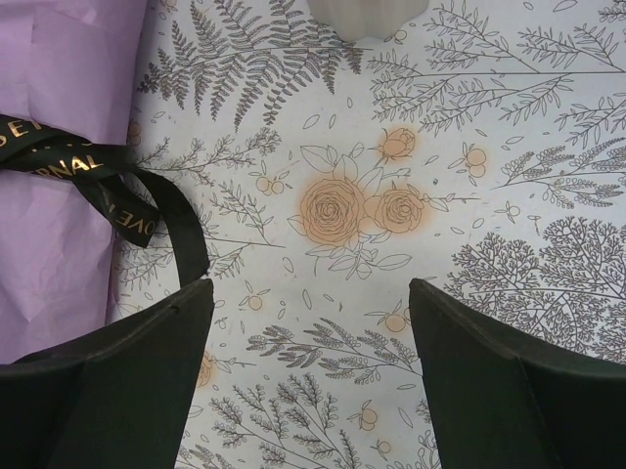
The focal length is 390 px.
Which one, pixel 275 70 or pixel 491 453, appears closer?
pixel 491 453

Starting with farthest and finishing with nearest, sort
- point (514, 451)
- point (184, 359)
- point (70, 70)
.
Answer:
point (70, 70)
point (184, 359)
point (514, 451)

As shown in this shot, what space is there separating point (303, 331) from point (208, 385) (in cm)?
7.7

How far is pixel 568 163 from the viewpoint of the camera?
8.11 inches

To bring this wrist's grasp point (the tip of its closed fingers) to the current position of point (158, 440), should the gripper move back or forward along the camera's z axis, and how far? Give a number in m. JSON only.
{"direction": "back", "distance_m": 0.051}

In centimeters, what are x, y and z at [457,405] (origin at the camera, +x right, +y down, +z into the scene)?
(3.7, 4.3, 9.9)

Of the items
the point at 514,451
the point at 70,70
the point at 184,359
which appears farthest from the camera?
the point at 70,70

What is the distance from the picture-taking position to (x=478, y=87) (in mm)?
216

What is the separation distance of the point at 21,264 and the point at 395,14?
0.256 meters

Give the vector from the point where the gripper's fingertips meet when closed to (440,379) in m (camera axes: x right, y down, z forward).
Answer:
(0.039, 0.022, -0.038)

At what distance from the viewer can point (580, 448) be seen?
0.189ft

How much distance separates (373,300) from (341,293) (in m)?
0.019

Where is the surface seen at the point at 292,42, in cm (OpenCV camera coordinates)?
(-1.3, -12.4, 24.2)

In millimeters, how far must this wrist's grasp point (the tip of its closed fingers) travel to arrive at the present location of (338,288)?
89

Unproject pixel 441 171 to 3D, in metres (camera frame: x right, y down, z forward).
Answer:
(0.074, -0.039, 0.221)

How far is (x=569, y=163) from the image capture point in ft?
0.676

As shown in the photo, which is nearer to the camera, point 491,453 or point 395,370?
point 491,453

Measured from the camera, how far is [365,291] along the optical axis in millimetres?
232

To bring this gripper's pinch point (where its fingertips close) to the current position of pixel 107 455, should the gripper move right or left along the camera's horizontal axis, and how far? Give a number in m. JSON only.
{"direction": "left", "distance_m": 0.040}

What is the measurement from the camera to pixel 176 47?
0.856ft

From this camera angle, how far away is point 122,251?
0.893 feet

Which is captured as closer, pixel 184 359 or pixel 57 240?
pixel 184 359

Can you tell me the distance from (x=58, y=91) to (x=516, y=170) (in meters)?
0.262

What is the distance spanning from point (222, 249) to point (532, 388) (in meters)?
0.213

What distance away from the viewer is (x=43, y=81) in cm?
21.2

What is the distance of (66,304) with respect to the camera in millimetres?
236

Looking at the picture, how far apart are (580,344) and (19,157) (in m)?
0.320
